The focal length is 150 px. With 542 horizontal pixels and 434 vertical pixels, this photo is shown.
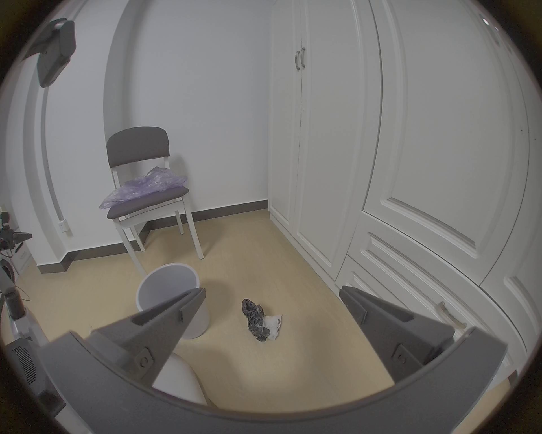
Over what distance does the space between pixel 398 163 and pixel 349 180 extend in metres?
0.177

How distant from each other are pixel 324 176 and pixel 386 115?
32.2cm

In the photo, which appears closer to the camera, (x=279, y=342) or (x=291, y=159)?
(x=279, y=342)

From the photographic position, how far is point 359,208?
1.423 feet

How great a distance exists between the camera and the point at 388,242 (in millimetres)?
343

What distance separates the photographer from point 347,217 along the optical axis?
49.0cm

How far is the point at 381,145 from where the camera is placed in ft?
1.042

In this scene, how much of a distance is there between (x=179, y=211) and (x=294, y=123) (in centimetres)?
108.4

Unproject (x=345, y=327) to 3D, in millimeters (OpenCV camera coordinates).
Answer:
(311, 458, 480)

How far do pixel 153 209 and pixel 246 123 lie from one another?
0.924m

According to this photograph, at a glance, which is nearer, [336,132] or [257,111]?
[336,132]

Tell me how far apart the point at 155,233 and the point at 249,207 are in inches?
34.65

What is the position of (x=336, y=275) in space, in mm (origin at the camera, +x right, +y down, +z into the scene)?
(291, 256, 585)

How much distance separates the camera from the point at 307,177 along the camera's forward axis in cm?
66.7

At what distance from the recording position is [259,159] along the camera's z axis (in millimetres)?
1215

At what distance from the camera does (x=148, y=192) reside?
0.538m

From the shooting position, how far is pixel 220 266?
30.83 inches

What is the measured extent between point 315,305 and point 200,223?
1.068 metres

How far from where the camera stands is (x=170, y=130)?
2.730ft

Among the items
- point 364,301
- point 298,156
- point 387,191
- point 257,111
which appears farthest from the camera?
point 257,111

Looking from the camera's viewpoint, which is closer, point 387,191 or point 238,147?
point 387,191

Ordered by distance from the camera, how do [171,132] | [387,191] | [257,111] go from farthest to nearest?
[257,111], [171,132], [387,191]

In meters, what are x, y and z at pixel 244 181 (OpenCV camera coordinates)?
(-0.229, -0.312, 1.251)
